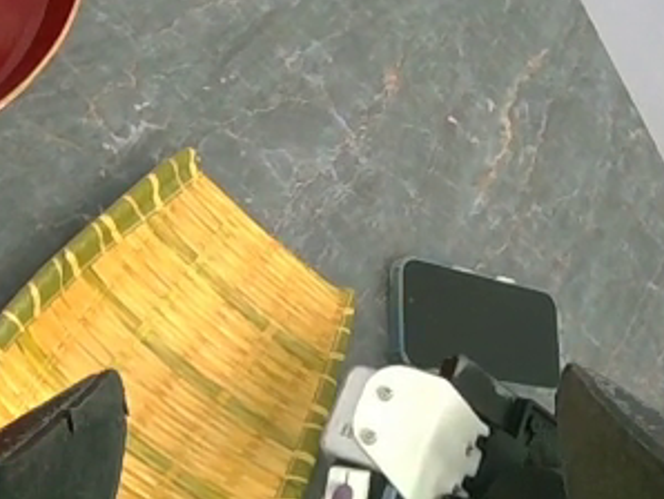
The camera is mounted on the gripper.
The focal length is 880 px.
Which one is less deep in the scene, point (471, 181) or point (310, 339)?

point (310, 339)

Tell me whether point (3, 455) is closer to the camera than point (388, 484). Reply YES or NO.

YES

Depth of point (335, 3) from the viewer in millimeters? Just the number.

586

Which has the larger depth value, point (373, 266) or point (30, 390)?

point (373, 266)

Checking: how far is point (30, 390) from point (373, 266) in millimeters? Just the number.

231

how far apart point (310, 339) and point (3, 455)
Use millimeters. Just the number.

368

